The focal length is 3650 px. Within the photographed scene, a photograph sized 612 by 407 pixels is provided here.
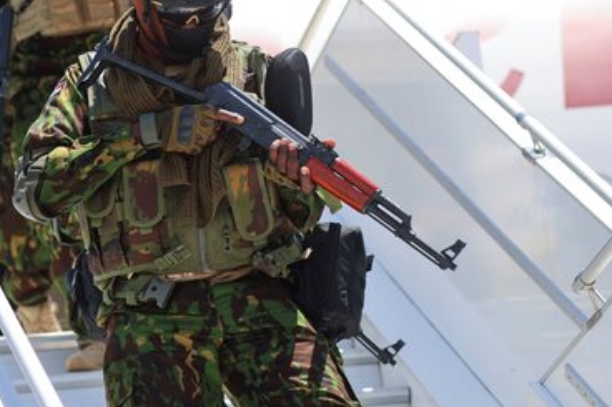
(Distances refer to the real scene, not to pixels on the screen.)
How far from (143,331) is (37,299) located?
17.3 feet

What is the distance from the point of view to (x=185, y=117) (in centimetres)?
911

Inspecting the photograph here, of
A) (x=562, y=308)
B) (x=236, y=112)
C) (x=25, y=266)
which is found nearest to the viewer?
(x=236, y=112)

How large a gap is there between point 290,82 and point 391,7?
4956 mm

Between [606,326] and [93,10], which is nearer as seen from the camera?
[606,326]

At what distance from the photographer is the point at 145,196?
30.3 ft

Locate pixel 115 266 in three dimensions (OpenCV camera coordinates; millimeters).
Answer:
(-483, 160, 9248)

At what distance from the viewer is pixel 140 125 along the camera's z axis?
918 cm

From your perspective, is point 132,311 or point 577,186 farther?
point 577,186

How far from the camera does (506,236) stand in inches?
498

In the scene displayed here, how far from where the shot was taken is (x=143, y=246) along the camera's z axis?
919 centimetres

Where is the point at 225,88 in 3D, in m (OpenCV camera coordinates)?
(-0.20, -0.29, 9.15)

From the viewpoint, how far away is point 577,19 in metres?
20.1

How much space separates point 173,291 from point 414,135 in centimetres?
475

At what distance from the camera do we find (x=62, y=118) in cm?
940

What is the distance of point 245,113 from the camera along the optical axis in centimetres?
909

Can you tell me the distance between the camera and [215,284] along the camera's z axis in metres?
9.35

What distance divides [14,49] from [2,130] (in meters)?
0.37

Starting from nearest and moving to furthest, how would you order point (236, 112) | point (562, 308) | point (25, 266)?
point (236, 112) → point (562, 308) → point (25, 266)

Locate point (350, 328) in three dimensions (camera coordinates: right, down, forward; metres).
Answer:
(0.11, 0.32, 9.44)

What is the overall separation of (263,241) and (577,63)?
10.9m

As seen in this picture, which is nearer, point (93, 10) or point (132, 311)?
point (132, 311)

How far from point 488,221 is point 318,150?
3817 mm
